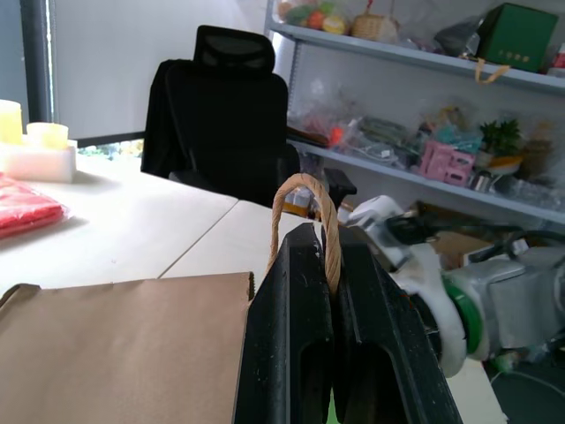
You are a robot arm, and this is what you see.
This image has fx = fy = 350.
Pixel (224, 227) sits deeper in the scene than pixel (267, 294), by 20in.
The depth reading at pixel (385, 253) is 10in.
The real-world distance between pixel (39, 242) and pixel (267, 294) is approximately 19in.
